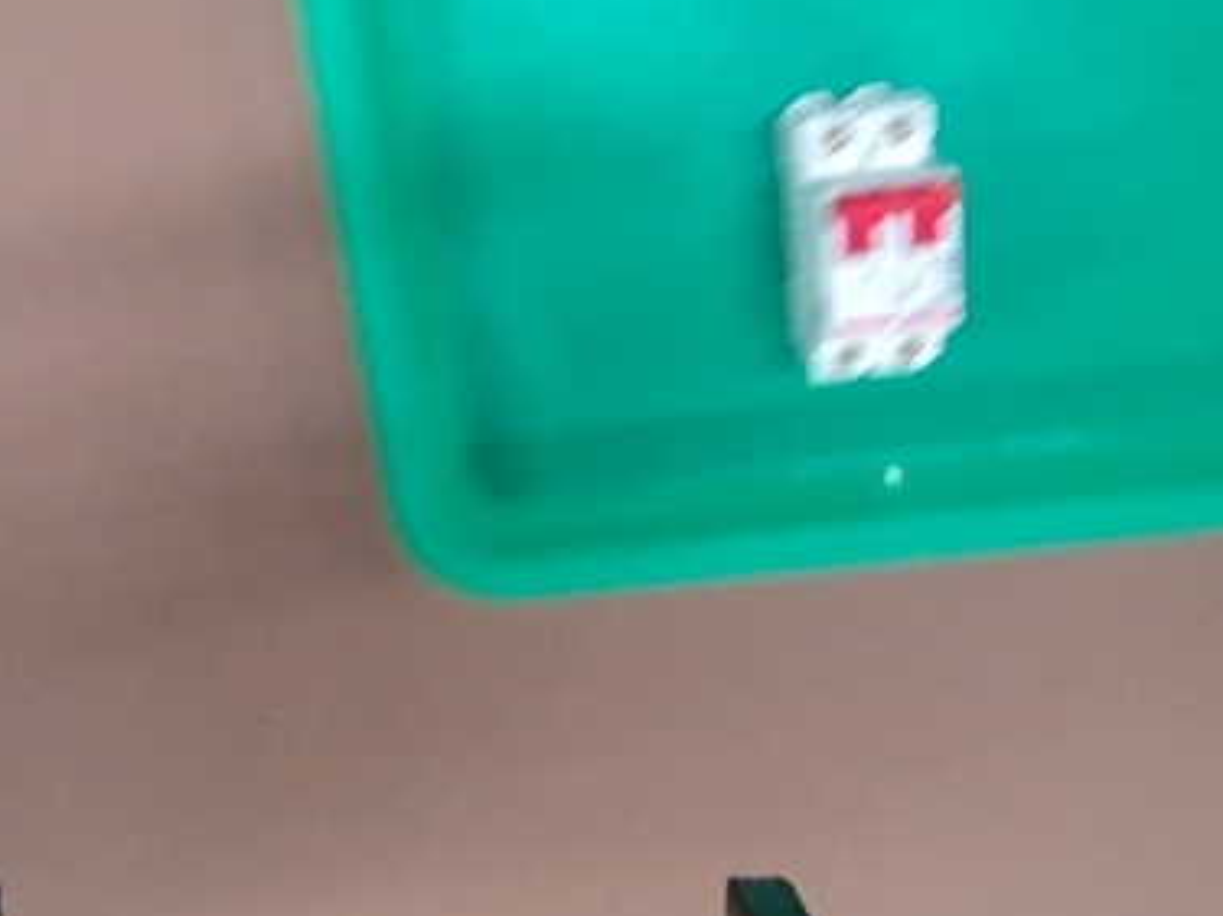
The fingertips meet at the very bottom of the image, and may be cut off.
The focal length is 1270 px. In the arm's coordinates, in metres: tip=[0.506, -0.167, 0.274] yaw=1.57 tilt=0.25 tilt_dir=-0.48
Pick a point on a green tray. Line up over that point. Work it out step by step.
Green tray: pixel (379, 343)
Spot straight below the gripper: (503, 350)
Error right in the picture ≈ -0.038 m
Error up in the picture ≈ 0.008 m
Picture right, in the arm's axes = (cos(yaw), sin(yaw)) = (cos(1.57), sin(1.57)) = (0.001, 1.000)
Picture up, in the arm's axes = (-sin(yaw), cos(yaw)) = (-1.000, 0.001)
Move = error right × picture right + error up × picture up = -0.038 × (0.001, 1.000) + 0.008 × (-1.000, 0.001) = (-0.008, -0.038) m
Goal = tip + move = (0.506, -0.167) + (-0.008, -0.038) = (0.498, -0.205) m
Distance to move = √((-0.008)² + (-0.038)²) = 0.039 m
Lined up before the move (within 0.02 m)? 0.039 ≥ 0.02, so no
